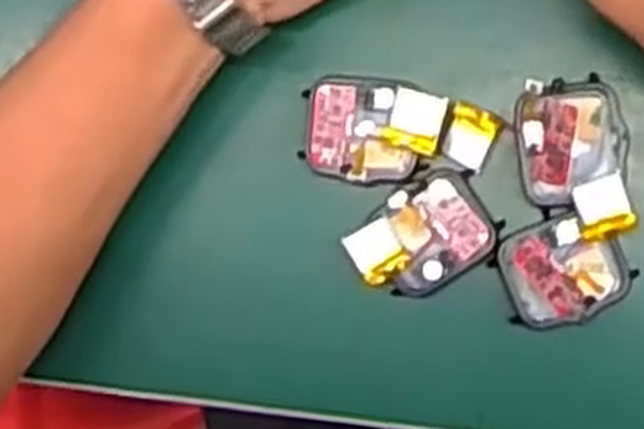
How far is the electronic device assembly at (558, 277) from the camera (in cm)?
41.7
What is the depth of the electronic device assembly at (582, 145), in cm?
40.8
